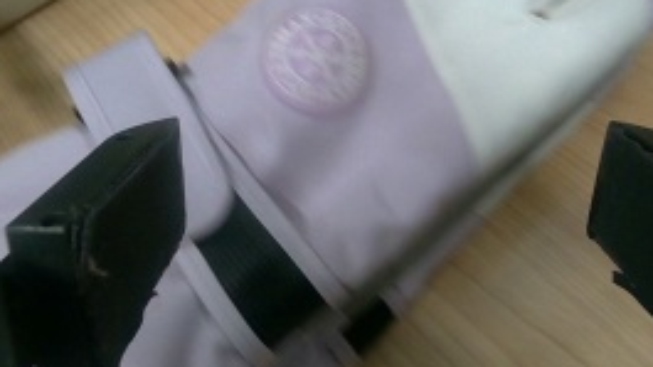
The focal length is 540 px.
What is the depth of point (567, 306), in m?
0.17
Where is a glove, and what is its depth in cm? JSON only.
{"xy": [383, 92], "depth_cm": 14.0}
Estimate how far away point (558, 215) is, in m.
0.19
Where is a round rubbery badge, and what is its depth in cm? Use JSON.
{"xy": [314, 50], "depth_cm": 14.1}
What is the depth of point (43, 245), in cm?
6.3
